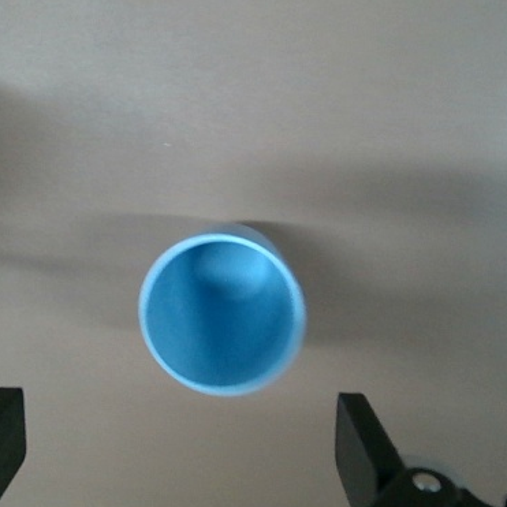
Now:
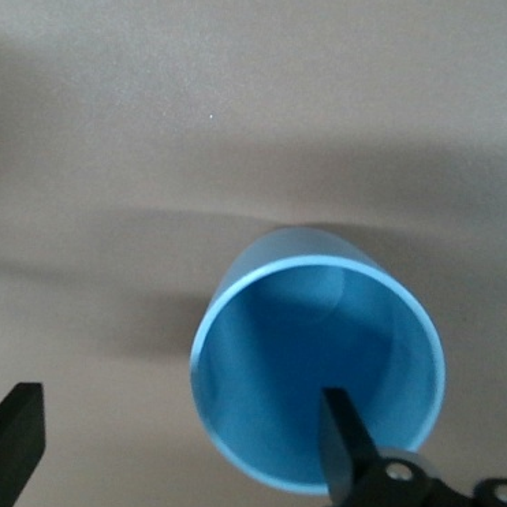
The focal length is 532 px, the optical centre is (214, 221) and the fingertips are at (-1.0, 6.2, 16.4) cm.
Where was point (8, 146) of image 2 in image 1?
[18, 169]
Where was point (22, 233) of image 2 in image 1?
[29, 233]
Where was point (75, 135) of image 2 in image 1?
[67, 160]
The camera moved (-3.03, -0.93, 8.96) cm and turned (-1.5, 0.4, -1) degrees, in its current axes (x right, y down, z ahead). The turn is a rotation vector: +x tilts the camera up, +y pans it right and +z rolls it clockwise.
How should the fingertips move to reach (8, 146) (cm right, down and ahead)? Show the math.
Same point in image 1: (18, 169)
Lens distortion: small
With the camera's turn undone = (18, 169) rotated by (1.5, -0.4, 1) degrees = (14, 151)
Parallax in x = 14 - 8 = 6 px, too small to triangulate
Estimated depth ~ 26.5 cm
Right of the camera = (x - centre x) * depth / focal length = (8 - 214) * 26.5 / 532 = -10.3 cm
Down from the camera = (y - centre y) * depth / focal length = (146 - 221) * 26.5 / 532 = -3.7 cm
From the fingertips = (right, down, depth) - fingertips = (-10.3, -3.7, 26.5) - (-1.0, 6.2, 16.4) = (-9.3, -9.9, 10.1) cm
Would the fingertips close on that exact spot? no
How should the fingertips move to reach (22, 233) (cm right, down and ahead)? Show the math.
Same point in image 1: (29, 233)
Lens distortion: small
With the camera's turn undone = (29, 233) rotated by (1.5, -0.4, 1) degrees = (25, 216)
Parallax in y = 216 - 233 = -17 px
Pixels from centre = 216 - 221 = -5 px
Depth = (focal length * move down - pixels from centre * move ahead) / parallax = (532 * (-0.93) - (-5) * 8.96) / (-17) = (-494.76 - (-44.8)) / (-17) = -449.96 / (-17) = 26.5 cm
Right of the camera = (x - centre x) * depth / focal length = (22 - 214) * 26.5 / 532 = -9.6 cm
Down from the camera = (y - centre y) * depth / focal length = (233 - 221) * 26.5 / 532 = 0.6 cm
From the fingertips = (right, down, depth) - fingertips = (-9.6, 0.6, 26.5) - (-1.0, 6.2, 16.4) = (-8.6, -5.6, 10.1) cm
Would the fingertips close on that exact spot? no
